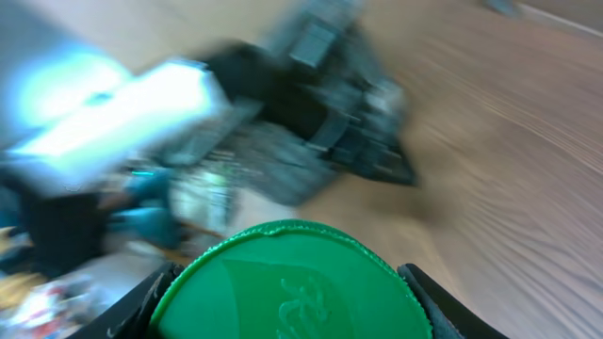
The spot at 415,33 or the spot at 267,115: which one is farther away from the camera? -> spot at 415,33
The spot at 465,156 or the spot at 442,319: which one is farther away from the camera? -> spot at 465,156
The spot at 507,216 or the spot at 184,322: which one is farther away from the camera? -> spot at 507,216
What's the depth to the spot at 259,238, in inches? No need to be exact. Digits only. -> 3
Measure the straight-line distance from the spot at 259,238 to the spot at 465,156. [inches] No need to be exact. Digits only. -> 20
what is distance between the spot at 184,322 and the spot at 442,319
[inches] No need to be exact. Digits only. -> 2
